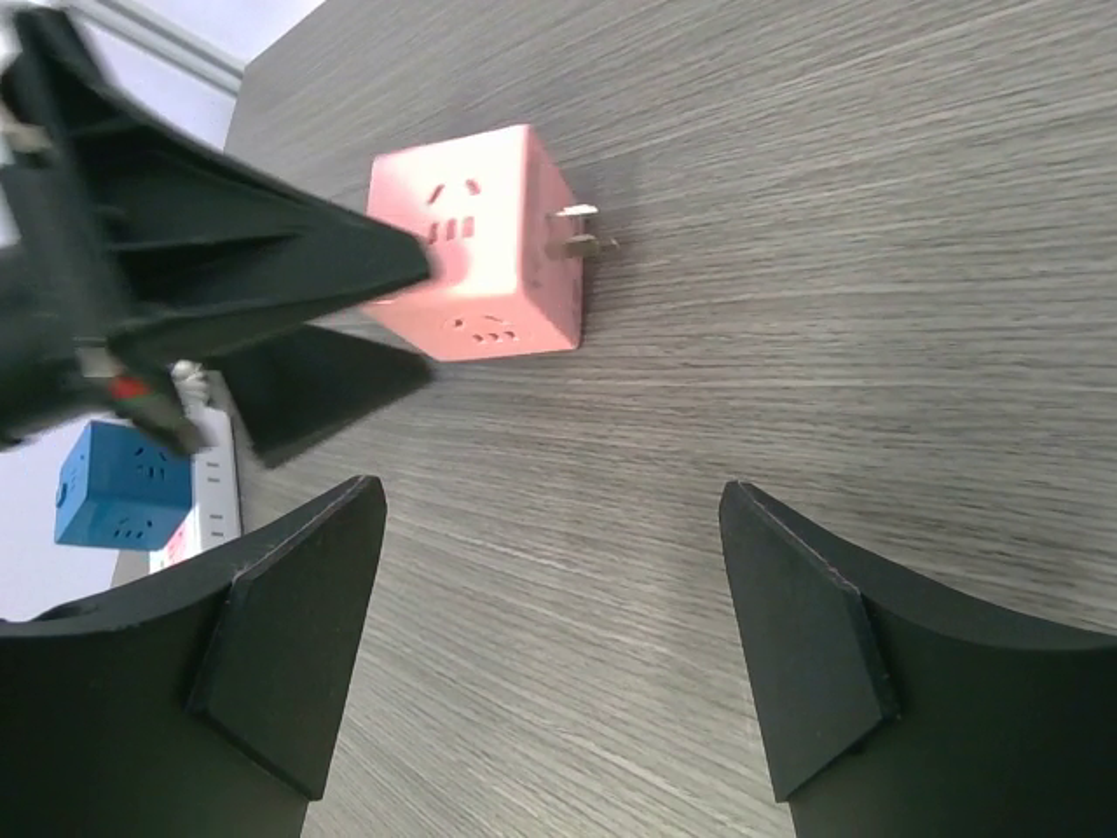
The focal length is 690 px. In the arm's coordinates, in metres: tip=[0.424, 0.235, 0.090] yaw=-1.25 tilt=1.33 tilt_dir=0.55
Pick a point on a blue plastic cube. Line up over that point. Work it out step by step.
Blue plastic cube: at (116, 491)
Spot straight below the gripper: (725, 545)
Gap right in the picture ≈ -0.351 m
Gap up in the picture ≈ 0.064 m
Picture right, in the arm's axes = (cos(yaw), sin(yaw)) = (cos(-1.25), sin(-1.25)) = (0.315, -0.949)
Picture up, in the arm's axes = (-sin(yaw), cos(yaw)) = (0.949, 0.315)
Move = gap right × picture right + gap up × picture up = -0.351 × (0.315, -0.949) + 0.064 × (0.949, 0.315) = (-0.050, 0.353) m
Target = tip + move = (0.424, 0.235) + (-0.050, 0.353) = (0.374, 0.588) m
Distance to move = √((-0.050)² + 0.353²) = 0.357 m
Lined up to begin with (within 0.02 m)? 0.357 ≥ 0.02, so no
